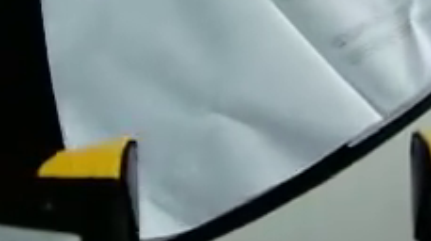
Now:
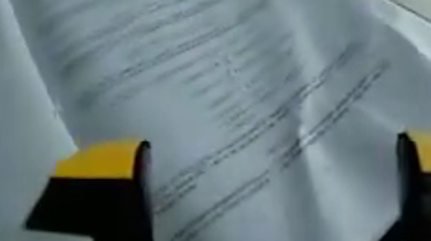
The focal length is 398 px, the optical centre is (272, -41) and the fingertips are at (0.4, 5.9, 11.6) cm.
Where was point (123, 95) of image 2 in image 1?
out of view
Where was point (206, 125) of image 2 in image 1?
[360, 10]
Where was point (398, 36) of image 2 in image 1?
out of view
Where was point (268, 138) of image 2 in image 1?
[394, 20]
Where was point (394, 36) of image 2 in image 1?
out of view
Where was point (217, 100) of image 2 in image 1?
[365, 0]
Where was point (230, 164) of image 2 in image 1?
[375, 29]
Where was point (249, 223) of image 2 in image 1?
[386, 57]
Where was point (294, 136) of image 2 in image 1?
[408, 22]
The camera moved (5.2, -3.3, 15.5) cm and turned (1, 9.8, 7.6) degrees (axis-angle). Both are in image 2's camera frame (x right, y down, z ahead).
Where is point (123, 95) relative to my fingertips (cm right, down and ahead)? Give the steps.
Same point in image 1: out of view, so can't triangulate
Estimated depth ≈ 17.7 cm
Right of the camera ≈ -7.3 cm
Down from the camera ≈ 6.6 cm
Offset = (right, down, depth) − fingertips = (-7.3, 6.6, 17.7) − (0.4, 5.9, 11.6) = (-7.7, 0.7, 6.1) cm
Would the fingertips close on that exact spot? no
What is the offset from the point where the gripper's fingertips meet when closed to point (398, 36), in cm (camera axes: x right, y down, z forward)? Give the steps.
Same point in image 1: out of view, so can't triangulate
Estimated depth ≈ 20.3 cm
Right of the camera ≈ 6.8 cm
Down from the camera ≈ 4.1 cm
Offset = (right, down, depth) − fingertips = (6.8, 4.1, 20.3) − (0.4, 5.9, 11.6) = (6.4, -1.8, 8.7) cm
Would the fingertips close on that exact spot? no
